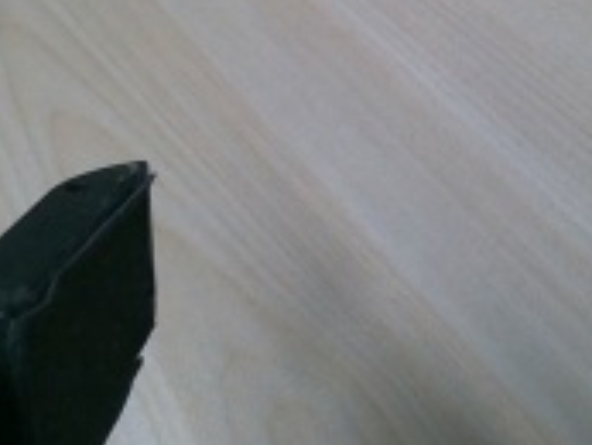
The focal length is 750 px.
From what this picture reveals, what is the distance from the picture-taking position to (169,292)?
0.525ft

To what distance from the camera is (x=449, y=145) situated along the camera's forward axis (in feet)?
0.52

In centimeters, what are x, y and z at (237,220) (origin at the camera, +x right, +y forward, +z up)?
(-1.2, 16.4, 0.1)

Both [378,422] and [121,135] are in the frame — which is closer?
[378,422]

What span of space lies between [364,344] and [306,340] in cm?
1.2

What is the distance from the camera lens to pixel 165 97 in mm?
184

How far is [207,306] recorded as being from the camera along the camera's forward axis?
0.514 feet

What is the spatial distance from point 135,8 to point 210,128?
0.158 ft

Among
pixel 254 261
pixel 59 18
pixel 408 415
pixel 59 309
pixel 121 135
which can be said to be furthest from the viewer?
pixel 59 18

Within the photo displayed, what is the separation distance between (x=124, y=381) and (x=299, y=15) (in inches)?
4.72

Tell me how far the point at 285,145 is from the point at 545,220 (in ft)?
0.20

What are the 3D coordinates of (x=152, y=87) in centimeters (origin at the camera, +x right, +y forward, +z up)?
(-3.6, 18.6, 3.4)

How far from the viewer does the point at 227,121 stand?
17.6 cm

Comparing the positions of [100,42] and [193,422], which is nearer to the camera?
[193,422]

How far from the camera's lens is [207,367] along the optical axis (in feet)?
0.50

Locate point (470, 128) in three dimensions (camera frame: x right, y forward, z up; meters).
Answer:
(0.038, 0.160, 0.021)

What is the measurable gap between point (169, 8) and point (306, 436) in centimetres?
11.7

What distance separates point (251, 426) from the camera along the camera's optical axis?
0.472 feet

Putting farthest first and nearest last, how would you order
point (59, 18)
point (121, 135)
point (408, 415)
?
point (59, 18) > point (121, 135) > point (408, 415)

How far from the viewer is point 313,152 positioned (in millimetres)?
167

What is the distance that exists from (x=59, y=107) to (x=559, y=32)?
0.406ft

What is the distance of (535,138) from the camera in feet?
0.51

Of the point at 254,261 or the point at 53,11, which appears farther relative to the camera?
the point at 53,11
